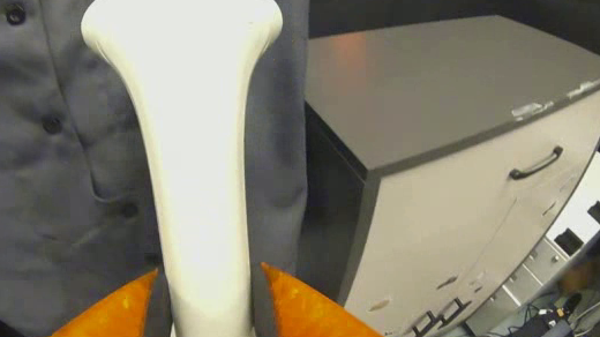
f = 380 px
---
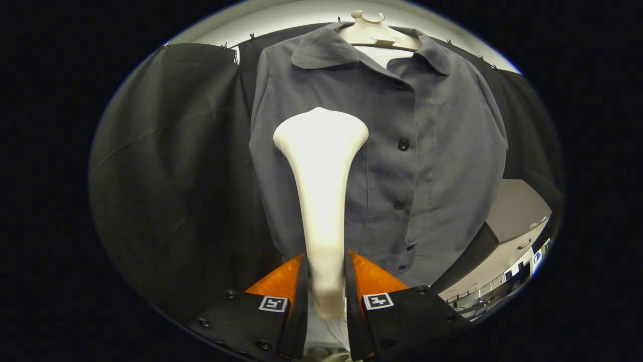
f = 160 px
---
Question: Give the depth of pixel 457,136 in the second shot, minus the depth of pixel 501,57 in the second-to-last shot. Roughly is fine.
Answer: -311 millimetres.

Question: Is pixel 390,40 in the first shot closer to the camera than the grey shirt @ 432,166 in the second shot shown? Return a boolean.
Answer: False

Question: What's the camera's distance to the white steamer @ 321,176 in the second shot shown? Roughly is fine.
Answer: ~132 millimetres.

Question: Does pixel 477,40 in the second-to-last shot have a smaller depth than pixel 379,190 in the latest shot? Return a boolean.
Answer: False

